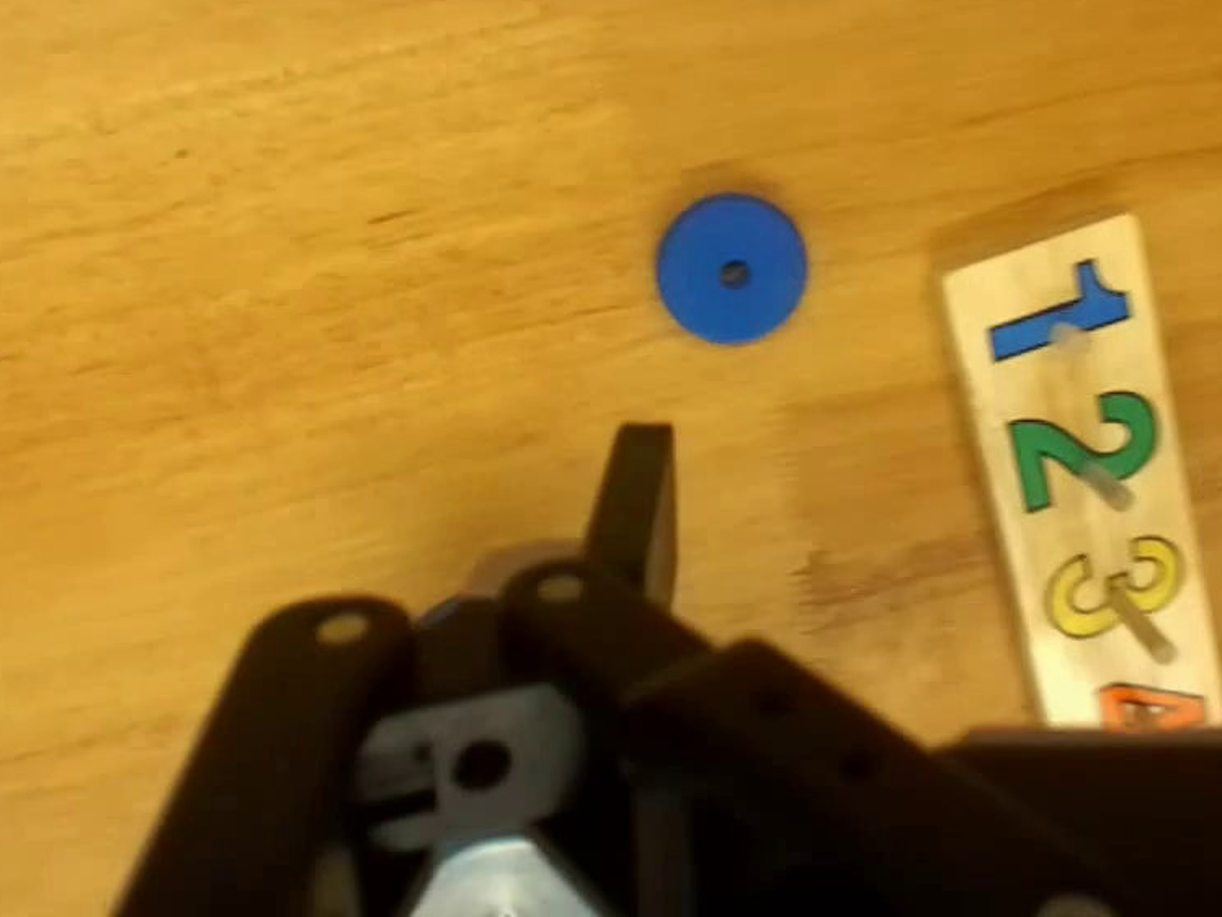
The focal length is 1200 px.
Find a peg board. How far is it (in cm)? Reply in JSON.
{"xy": [1088, 525], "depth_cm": 33.0}
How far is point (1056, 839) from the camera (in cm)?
7.5
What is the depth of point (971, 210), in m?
0.308
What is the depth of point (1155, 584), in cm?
33.8
